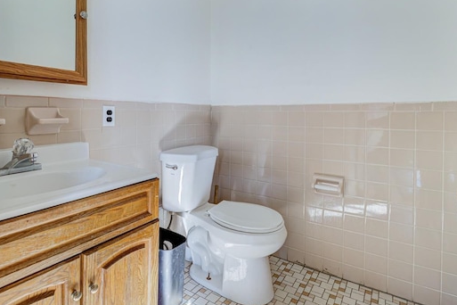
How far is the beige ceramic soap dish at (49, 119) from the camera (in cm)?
112.7
